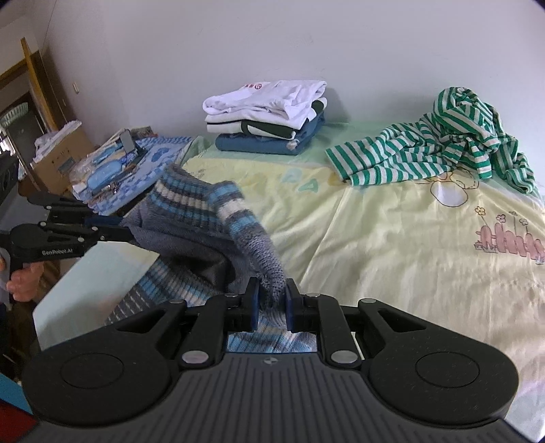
quick check: the surface at (76, 171) or the surface at (370, 412) closer to cam? Reply in plain English.
Measured from the camera, the closer of the surface at (76, 171) and the surface at (370, 412) is the surface at (370, 412).
At what distance from the camera does the surface at (420, 241) appear? A rough figure will do. Reply in plain English.
The camera sees the surface at (420, 241) at a depth of 285mm.
Can you estimate how far the surface at (162, 166) is from the surface at (386, 141)? A rough figure will do. Reply in plain English.
distance from the surface at (386, 141) to the surface at (162, 166) is roughly 623mm
How far is the surface at (388, 43) from me, looking through this camera? A rough figure will do. Reply in plain English.
The picture puts the surface at (388, 43) at a depth of 402mm.
Estimate the distance that separates the surface at (388, 43) and the surface at (420, 241). A rough figure will do. Reply in plain English.
The surface at (388, 43) and the surface at (420, 241) sit about 424mm from each other.
